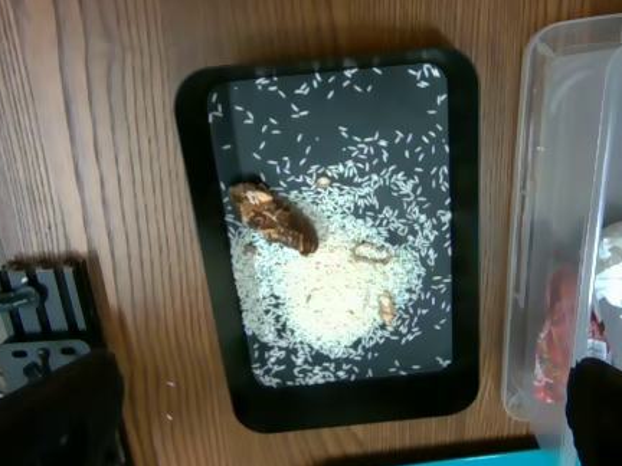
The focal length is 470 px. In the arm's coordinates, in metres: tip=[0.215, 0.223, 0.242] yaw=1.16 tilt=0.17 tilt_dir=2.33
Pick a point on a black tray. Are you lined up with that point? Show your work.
Black tray: at (434, 391)
Where the gripper would land: (324, 156)
Error right in the picture ≈ 0.092 m
Error up in the picture ≈ -0.202 m
Picture right, in the arm's axes = (cos(yaw), sin(yaw)) = (cos(1.16), sin(1.16)) = (0.399, 0.917)
Picture up, in the arm's axes = (-sin(yaw), cos(yaw)) = (-0.917, 0.399)
Move = error right * picture right + error up * picture up = 0.092 * (0.399, 0.917) + (-0.202) * (-0.917, 0.399) = (0.222, 0.004) m
Target = tip + move = (0.215, 0.223) + (0.222, 0.004) = (0.437, 0.227) m
Distance to move = sqrt(0.222^2 + 0.004^2) = 0.222 m
Lined up (within 0.02 m)? 0.222 >= 0.02, so no
